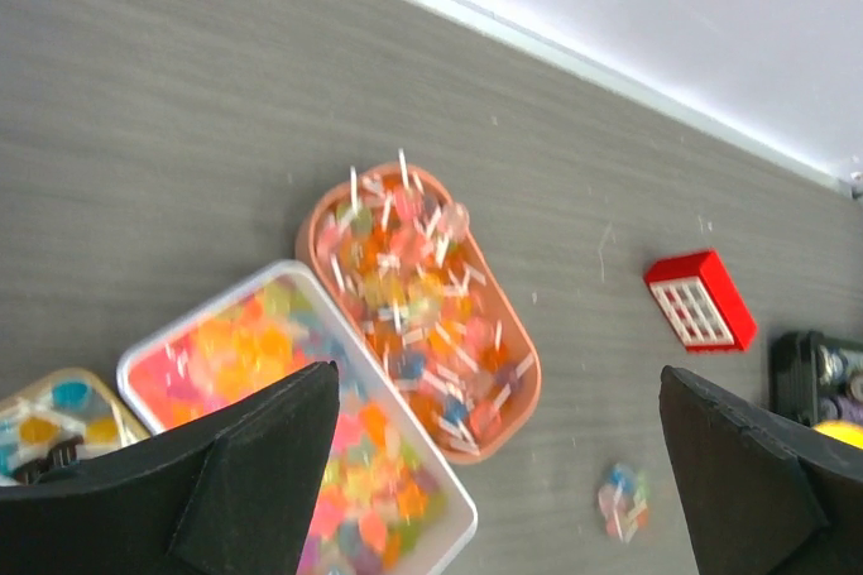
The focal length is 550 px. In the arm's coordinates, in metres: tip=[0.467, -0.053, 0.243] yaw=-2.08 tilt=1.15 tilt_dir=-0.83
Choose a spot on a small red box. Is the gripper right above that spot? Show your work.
Small red box: pixel (690, 284)
Spot straight below the gripper: (288, 390)
Error right in the image ≈ 0.325 m
Error up in the image ≈ 0.098 m
Image right, in the arm's axes = (cos(yaw), sin(yaw)) = (cos(-2.08), sin(-2.08)) = (-0.487, -0.873)
Image up, in the arm's axes = (-sin(yaw), cos(yaw)) = (0.873, -0.487)
Move = error right × image right + error up × image up = 0.325 × (-0.487, -0.873) + 0.098 × (0.873, -0.487) = (-0.073, -0.331) m
Target = tip + move = (0.467, -0.053) + (-0.073, -0.331) = (0.394, -0.384) m
Distance to move = √((-0.073)² + (-0.331)²) = 0.339 m
Lined up (within 0.02 m)? 0.339 ≥ 0.02, so no
